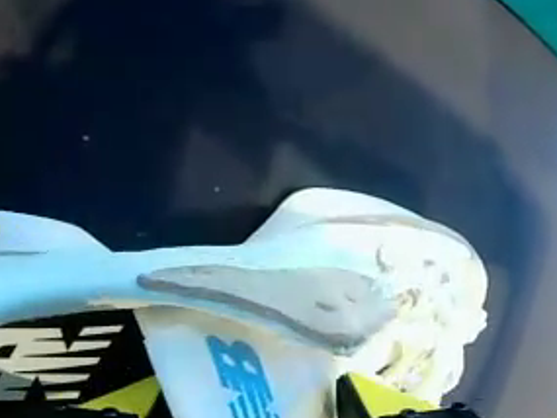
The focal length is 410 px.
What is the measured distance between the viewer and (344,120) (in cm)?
21.9

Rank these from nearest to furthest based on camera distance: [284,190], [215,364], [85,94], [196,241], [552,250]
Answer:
[215,364] < [85,94] < [196,241] < [284,190] < [552,250]

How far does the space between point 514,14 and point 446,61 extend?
0.15m

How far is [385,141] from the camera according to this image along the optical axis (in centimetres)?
23.8

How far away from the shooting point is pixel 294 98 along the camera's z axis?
0.655ft

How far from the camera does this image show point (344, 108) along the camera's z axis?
0.714 feet

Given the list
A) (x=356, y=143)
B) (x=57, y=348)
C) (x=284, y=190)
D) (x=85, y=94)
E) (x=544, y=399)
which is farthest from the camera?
(x=544, y=399)

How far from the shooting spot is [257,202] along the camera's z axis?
0.20m

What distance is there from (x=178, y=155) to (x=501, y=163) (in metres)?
0.28

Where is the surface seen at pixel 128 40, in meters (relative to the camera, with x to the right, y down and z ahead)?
(-0.062, -0.071, 0.153)

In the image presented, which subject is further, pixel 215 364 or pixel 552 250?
pixel 552 250

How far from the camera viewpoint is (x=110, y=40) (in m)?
0.15

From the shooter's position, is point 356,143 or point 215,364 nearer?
point 215,364

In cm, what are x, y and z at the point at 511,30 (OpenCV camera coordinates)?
(21.8, -16.8, 31.5)

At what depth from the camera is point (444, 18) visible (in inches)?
10.19

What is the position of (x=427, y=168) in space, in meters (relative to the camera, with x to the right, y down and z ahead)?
(0.099, -0.027, 0.262)

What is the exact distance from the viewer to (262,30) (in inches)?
7.28

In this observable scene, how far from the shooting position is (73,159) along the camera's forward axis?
0.486 feet

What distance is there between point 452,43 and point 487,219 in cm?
14.7

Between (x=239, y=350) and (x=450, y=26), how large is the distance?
27.6cm

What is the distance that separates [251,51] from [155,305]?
138 millimetres

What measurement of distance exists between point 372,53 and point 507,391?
440mm

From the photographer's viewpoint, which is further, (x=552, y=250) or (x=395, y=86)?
(x=552, y=250)
